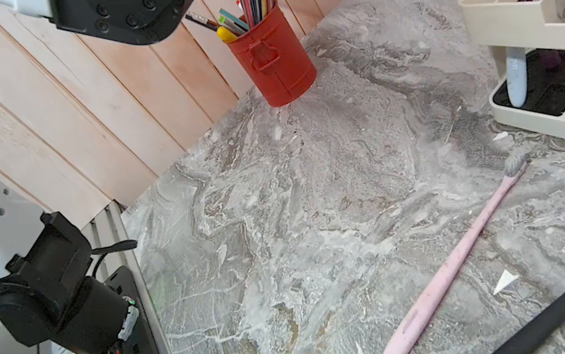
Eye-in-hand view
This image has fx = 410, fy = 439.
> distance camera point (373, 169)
413 millimeters
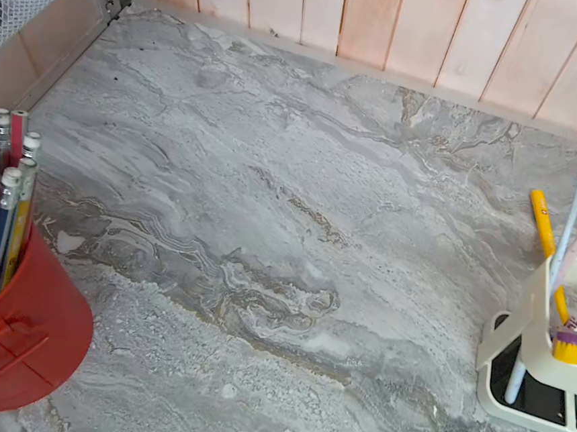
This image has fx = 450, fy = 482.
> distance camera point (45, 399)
346 millimeters
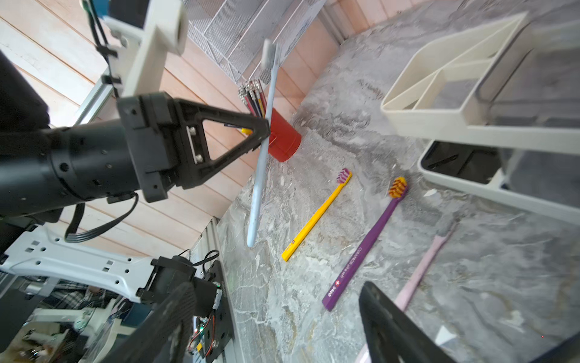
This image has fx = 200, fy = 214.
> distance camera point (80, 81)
501 millimeters
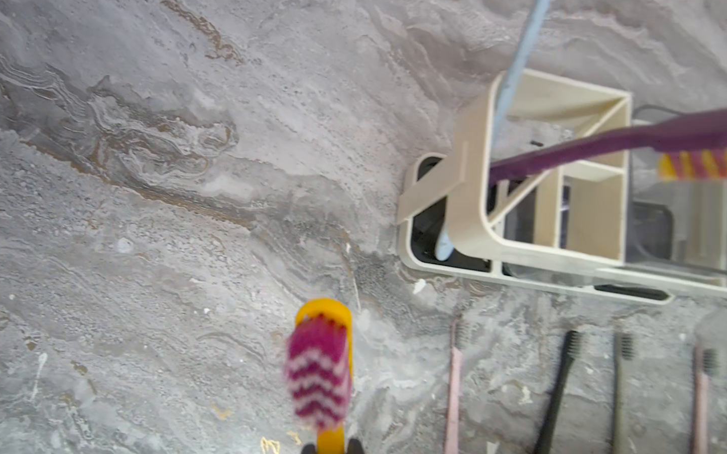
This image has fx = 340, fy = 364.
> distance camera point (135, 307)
213 millimeters
